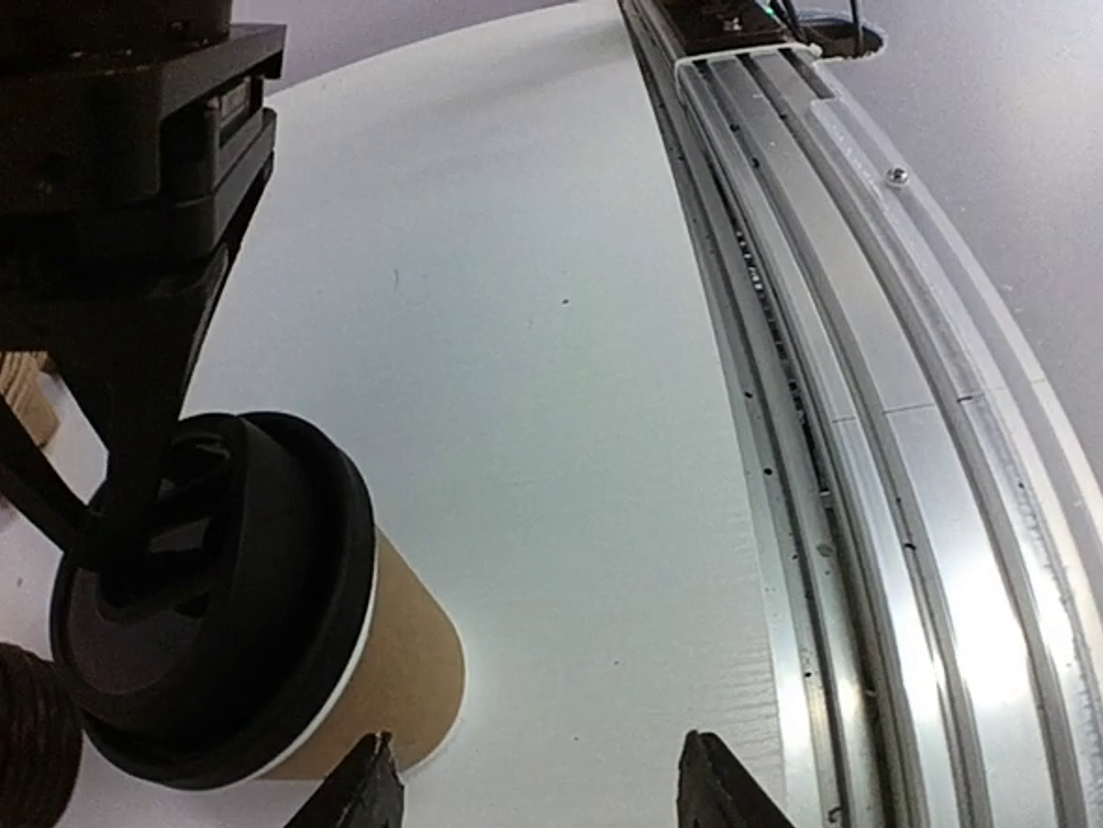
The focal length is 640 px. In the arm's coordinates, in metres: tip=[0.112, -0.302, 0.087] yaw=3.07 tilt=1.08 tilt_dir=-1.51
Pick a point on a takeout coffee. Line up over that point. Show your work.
Takeout coffee: at (266, 627)
Going straight down, the gripper lands at: (618, 795)
Offset right in the picture: about -0.045 m
Offset up in the picture: about 0.021 m
Picture right, in the arm's axes = (cos(yaw), sin(yaw)) = (cos(3.07), sin(3.07)) = (-0.997, 0.072)
Picture up, in the arm's axes = (-sin(yaw), cos(yaw)) = (-0.072, -0.997)
Move = offset right * picture right + offset up * picture up = -0.045 * (-0.997, 0.072) + 0.021 * (-0.072, -0.997) = (0.043, -0.024) m
Goal = tip + move = (0.112, -0.302) + (0.043, -0.024) = (0.155, -0.326) m
Length of the move = sqrt(0.043^2 + (-0.024)^2) = 0.049 m
Lined up already (within 0.02 m)? 0.049 >= 0.02, so no
